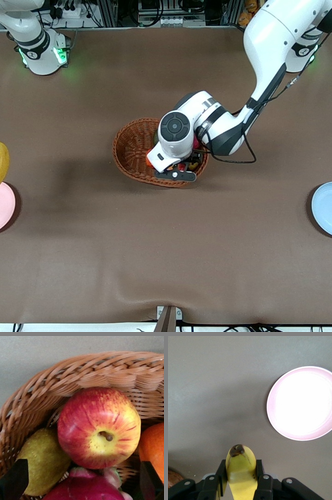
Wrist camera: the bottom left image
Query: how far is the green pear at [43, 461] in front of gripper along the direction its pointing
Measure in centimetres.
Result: About 0.7 centimetres, forward only.
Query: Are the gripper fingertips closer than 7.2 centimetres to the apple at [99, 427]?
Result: Yep.
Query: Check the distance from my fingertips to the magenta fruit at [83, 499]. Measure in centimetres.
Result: Estimated at 2.3 centimetres.
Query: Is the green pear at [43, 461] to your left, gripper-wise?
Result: Yep.
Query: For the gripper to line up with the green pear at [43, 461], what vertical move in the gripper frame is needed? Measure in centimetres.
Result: Just 0.6 centimetres up.
